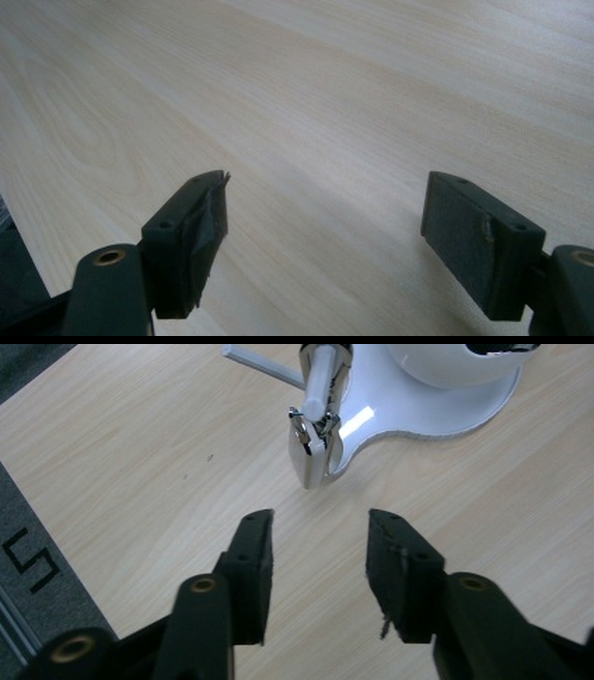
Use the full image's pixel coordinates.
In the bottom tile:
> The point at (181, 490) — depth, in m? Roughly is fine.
approx. 0.33 metres
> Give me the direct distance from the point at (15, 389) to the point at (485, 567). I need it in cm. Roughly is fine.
approx. 161 centimetres
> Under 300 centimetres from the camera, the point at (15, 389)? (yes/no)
yes
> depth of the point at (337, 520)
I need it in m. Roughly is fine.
approx. 0.31 metres
